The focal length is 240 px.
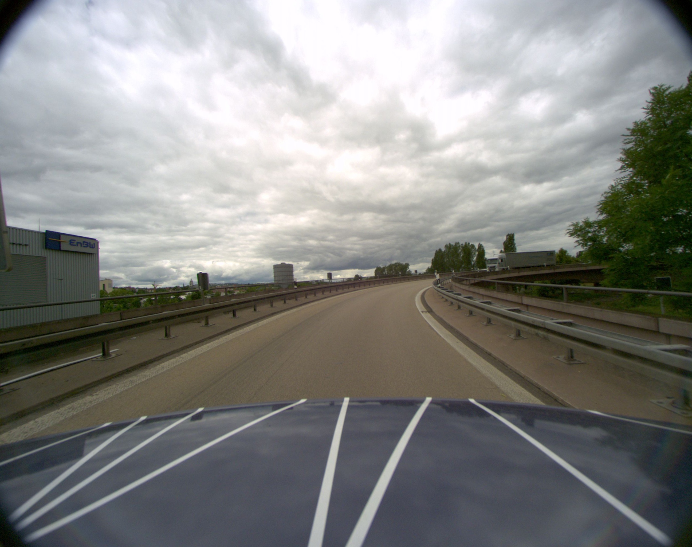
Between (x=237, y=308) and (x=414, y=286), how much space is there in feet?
64.1

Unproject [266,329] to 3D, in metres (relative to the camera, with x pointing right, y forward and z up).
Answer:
(-2.44, 7.32, -1.61)

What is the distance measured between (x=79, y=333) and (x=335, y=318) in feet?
21.0

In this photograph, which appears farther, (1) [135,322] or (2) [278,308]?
(2) [278,308]

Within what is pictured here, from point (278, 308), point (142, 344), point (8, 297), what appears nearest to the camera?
point (142, 344)

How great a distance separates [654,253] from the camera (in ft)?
13.1

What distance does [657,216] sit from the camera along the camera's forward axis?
154 inches

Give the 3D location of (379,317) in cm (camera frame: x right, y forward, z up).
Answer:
(118, 886, -150)

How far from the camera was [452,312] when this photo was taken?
886cm

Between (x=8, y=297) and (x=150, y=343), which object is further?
(x=8, y=297)

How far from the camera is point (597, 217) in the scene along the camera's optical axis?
5965mm

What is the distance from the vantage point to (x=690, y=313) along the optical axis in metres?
6.27

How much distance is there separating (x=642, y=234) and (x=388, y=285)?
78.7ft

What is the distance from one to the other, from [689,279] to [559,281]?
75089 millimetres

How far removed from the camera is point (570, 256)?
6115 centimetres

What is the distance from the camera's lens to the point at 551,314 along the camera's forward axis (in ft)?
17.0

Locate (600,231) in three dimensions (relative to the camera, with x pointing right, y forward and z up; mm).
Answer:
(6823, 6557, 1209)

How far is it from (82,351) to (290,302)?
1000 cm

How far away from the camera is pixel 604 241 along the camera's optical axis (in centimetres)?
559

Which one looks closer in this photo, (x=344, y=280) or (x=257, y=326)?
(x=257, y=326)

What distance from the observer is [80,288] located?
1172 inches

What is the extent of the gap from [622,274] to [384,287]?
1906cm

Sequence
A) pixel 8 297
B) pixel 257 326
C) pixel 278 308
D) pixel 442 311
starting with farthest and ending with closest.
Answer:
1. pixel 8 297
2. pixel 278 308
3. pixel 442 311
4. pixel 257 326
